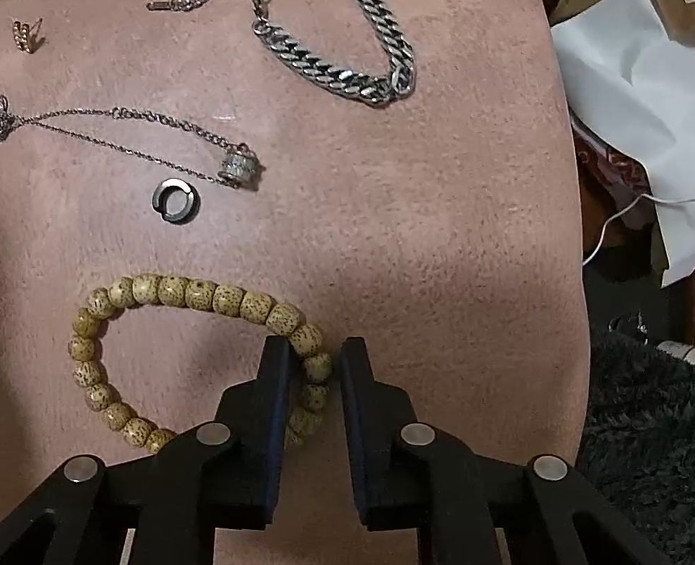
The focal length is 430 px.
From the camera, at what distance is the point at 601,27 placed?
43.9 cm

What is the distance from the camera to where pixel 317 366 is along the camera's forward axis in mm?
128

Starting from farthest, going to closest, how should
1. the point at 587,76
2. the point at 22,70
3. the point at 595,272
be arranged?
1. the point at 595,272
2. the point at 587,76
3. the point at 22,70

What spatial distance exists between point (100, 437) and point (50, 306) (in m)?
0.049

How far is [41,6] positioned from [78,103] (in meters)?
0.055

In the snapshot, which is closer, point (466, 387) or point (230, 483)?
point (230, 483)

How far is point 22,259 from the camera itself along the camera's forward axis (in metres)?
0.121

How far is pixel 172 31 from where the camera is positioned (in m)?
0.120

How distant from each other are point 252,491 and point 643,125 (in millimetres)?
564

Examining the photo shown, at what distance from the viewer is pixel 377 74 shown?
127 millimetres

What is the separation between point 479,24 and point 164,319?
0.482 feet

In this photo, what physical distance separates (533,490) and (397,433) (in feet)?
0.097

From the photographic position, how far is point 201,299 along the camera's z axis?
0.409ft

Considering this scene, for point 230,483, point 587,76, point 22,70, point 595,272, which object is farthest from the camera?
point 595,272

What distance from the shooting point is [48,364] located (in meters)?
0.125

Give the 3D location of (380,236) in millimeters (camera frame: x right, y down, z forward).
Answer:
(10, -14, 131)

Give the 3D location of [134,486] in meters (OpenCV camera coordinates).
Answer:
(-0.039, 0.040, 0.069)

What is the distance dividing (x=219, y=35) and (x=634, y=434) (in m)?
0.234

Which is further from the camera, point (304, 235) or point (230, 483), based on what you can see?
point (304, 235)

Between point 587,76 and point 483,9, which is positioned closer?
point 483,9

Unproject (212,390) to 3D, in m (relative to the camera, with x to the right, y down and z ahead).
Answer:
(-0.042, 0.035, 0.130)

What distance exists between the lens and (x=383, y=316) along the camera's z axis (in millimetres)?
133

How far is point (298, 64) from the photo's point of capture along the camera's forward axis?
12.4cm
